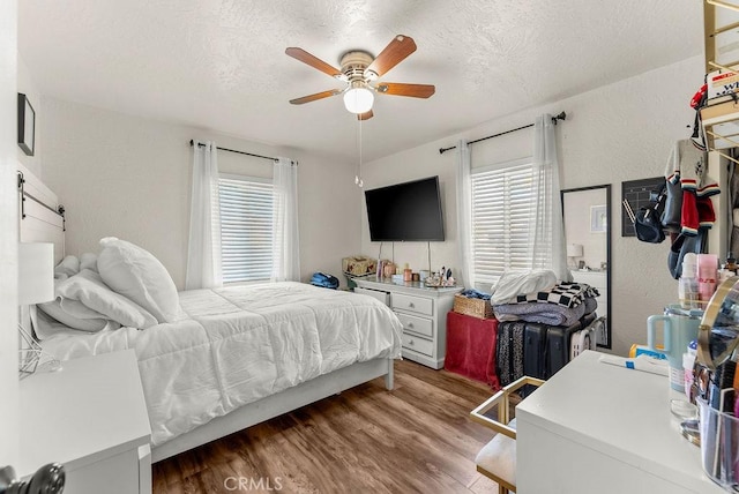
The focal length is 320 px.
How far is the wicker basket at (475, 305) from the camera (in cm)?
294.5
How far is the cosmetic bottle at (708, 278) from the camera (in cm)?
108.5
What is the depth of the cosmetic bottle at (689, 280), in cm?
111.8
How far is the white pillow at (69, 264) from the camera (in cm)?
216.3
